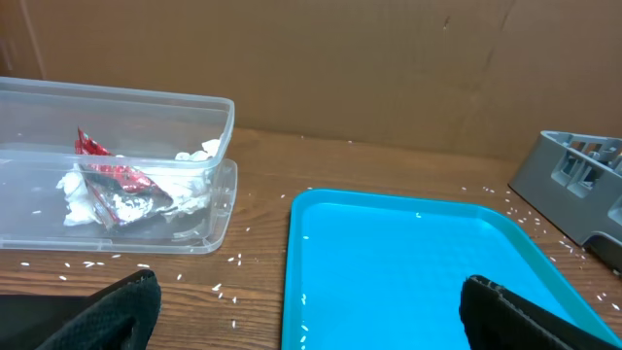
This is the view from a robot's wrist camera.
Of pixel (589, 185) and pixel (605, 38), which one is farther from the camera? pixel (605, 38)
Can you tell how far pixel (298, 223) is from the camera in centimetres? 37.5 cm
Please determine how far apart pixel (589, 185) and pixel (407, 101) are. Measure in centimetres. 30.1 cm
